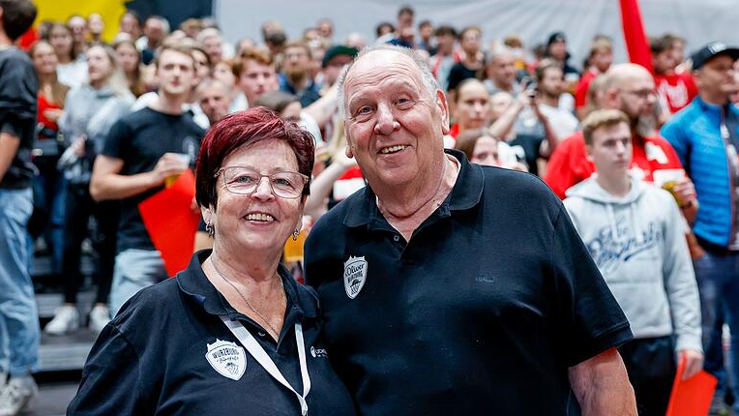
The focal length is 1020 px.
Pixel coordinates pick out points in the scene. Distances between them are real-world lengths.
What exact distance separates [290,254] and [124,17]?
26.3 ft

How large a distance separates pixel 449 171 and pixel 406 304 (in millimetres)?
426

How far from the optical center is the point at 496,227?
2.61 m

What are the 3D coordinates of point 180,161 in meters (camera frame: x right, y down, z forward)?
(-0.94, -0.23, 5.04)

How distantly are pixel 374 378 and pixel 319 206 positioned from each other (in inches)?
94.5

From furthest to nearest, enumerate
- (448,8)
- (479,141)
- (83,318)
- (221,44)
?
(448,8) > (221,44) > (83,318) > (479,141)

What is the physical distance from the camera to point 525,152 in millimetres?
7603

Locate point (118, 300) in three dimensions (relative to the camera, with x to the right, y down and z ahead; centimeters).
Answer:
(-132, 48, 534)

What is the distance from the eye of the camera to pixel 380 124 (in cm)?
264

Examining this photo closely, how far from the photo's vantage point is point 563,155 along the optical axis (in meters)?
5.48

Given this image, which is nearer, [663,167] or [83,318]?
[663,167]

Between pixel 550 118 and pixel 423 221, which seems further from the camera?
pixel 550 118

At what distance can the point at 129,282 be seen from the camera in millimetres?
5253

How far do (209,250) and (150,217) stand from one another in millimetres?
2078

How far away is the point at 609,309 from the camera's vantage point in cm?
261

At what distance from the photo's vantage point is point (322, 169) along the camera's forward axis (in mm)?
5804

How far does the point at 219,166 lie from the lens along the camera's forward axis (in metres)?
2.65

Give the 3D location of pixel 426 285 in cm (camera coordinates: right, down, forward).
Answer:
(14, 20, 257)

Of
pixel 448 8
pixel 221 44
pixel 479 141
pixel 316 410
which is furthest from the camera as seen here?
pixel 448 8

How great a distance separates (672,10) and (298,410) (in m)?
13.3

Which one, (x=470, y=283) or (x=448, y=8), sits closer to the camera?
(x=470, y=283)

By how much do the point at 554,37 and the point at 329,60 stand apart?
17.7 feet

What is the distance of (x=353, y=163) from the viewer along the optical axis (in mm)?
4844
